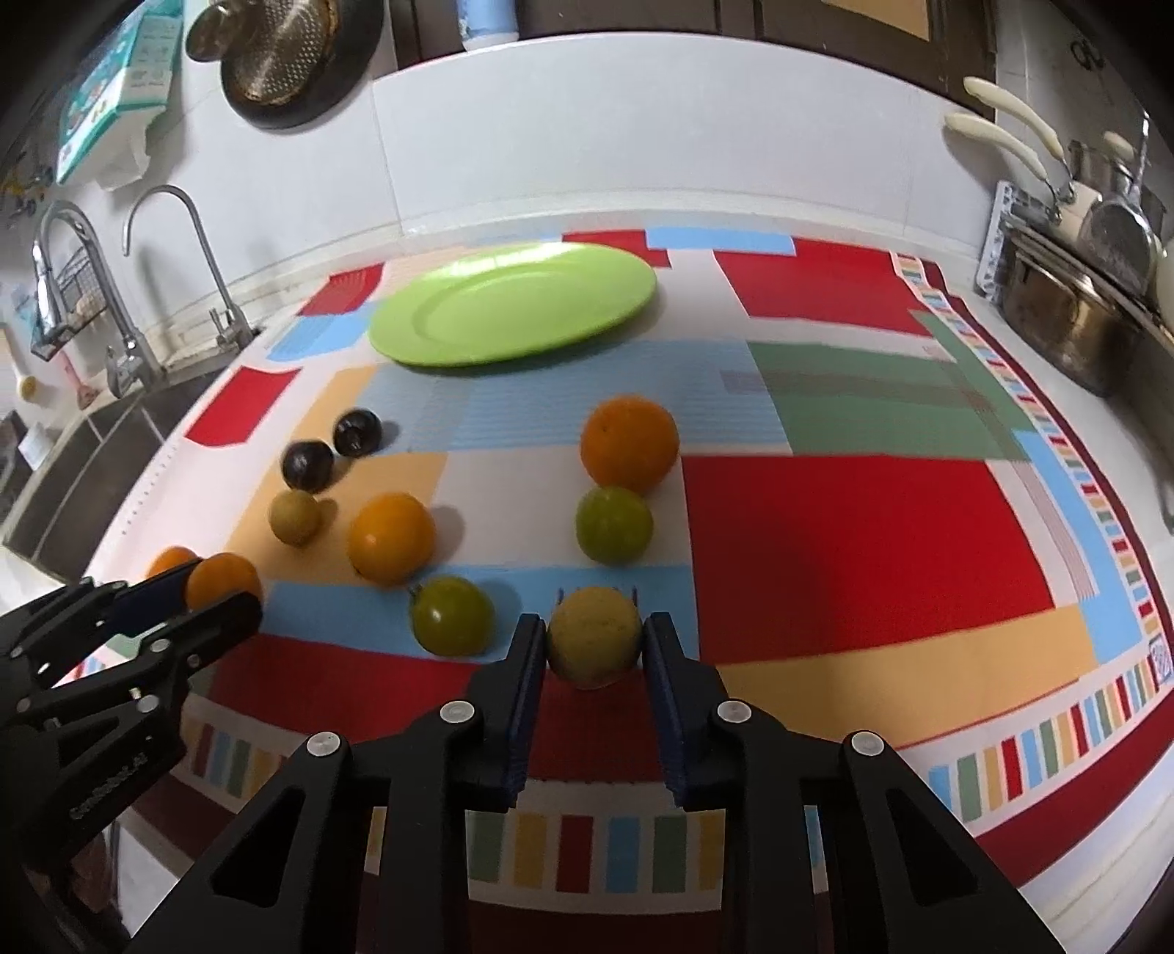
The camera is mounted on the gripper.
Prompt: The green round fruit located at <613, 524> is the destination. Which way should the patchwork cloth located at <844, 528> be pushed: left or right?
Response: Left.

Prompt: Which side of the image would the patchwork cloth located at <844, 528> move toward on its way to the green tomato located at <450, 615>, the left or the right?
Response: Left.

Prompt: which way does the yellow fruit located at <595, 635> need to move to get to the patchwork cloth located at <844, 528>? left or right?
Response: Right.

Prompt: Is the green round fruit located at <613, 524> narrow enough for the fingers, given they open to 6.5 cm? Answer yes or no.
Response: Yes.

